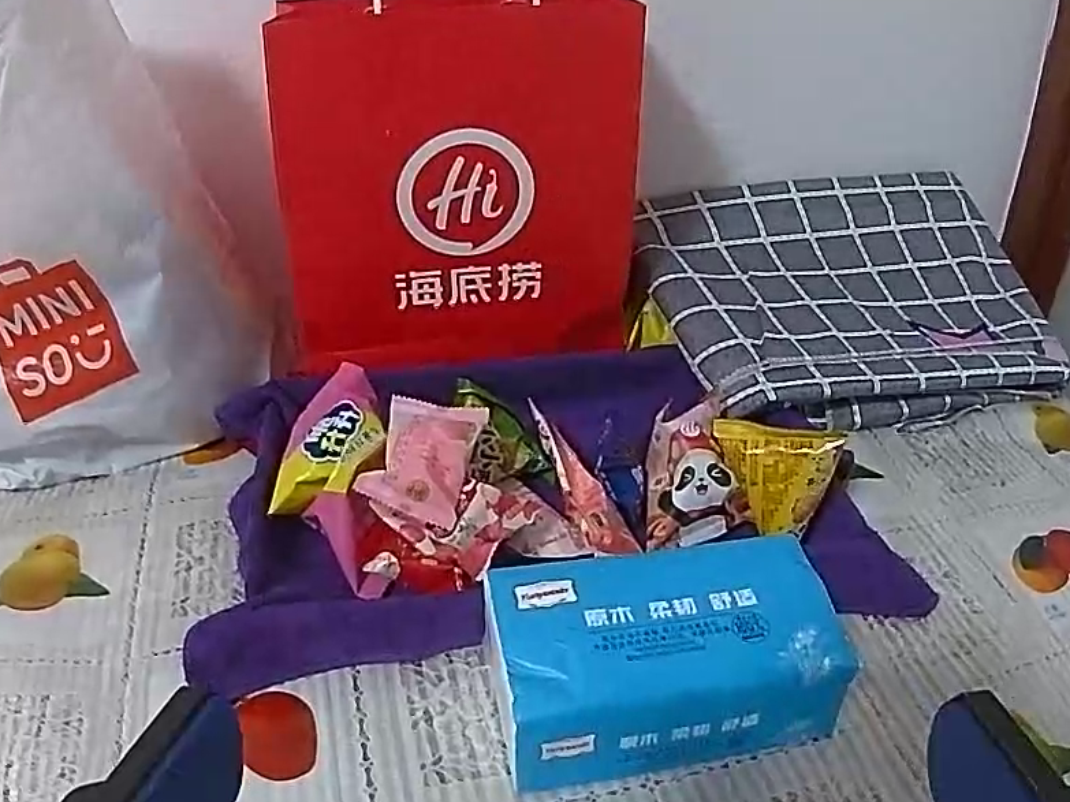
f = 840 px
**Which direction on screen, down or up, brings the red paper bag at (451, 135) to the purple cloth at (299, 622)?**
down

**To end up at the blue tissue pack, should the red paper bag at (451, 135) be nudged left or right?**
right

**So in this shot, is the blue tissue pack right or left of the purple cloth at (299, 622)?**
right

**Hey, quick question: would the blue tissue pack be narrow enough for the gripper if the fingers open to 23 cm? Return a boolean.**
true

**Is the blue tissue pack located up or down from the red paper bag at (451, 135), as seen in the picture?**
down

